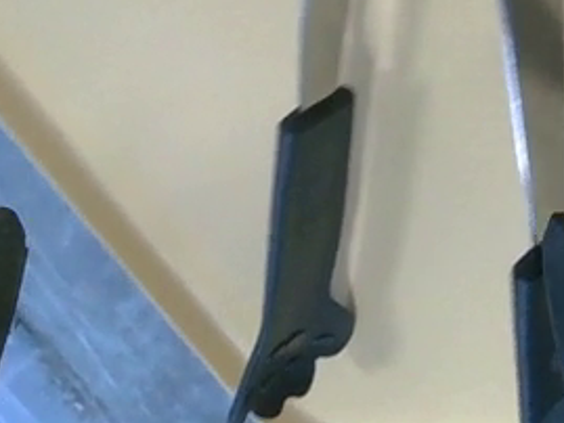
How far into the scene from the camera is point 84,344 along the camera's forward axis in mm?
502

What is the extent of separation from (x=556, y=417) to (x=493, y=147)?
54mm

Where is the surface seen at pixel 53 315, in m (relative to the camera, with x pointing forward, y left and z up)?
(0.507, 0.123, -0.055)

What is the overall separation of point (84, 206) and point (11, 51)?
0.060 metres

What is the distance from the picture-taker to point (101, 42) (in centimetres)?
26.5

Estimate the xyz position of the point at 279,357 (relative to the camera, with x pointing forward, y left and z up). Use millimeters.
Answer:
(250, 0, -38)

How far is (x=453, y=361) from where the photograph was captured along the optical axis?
253mm

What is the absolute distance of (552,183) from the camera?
0.539 feet

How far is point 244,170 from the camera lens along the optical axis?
0.259m

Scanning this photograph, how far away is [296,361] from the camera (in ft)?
0.853

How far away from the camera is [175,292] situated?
338 mm

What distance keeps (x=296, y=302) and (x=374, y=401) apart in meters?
0.082

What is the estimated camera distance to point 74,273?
1.420ft

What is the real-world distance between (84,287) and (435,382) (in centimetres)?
21.7

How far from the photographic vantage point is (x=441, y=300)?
0.236 metres

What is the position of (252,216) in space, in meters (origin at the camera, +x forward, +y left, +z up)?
(0.274, 0.009, -0.001)

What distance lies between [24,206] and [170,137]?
0.166m

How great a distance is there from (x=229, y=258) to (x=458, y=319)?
0.303 ft
